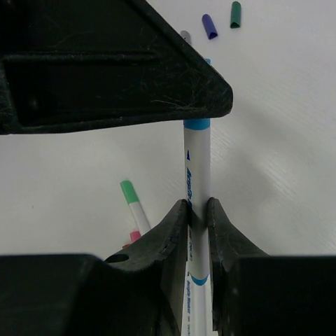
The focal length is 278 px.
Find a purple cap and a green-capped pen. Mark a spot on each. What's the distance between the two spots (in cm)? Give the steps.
Purple cap: pixel (210, 27), depth ≈ 34.1 cm
Green-capped pen: pixel (133, 203), depth ≈ 32.9 cm
Difference in the image plane ≈ 23.6 cm
Depth difference = 34.1 - 32.9 = 1.2 cm
Distance = √(difference in the image plane² + depth difference²) = √(23.6² + 1.2²) = 23.6 cm
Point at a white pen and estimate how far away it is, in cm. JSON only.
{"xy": [196, 164], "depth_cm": 13.0}
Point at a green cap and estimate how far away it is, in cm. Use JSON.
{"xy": [235, 14], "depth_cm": 33.4}
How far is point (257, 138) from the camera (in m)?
0.31
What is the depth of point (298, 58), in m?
0.31
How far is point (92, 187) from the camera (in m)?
0.35
